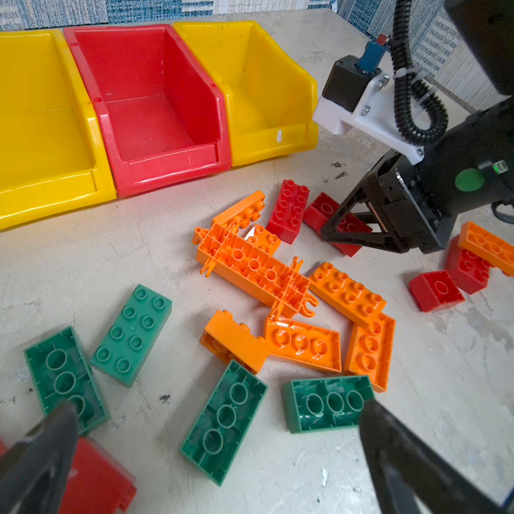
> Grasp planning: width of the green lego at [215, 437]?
3.3cm
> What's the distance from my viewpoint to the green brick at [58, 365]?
20.0cm
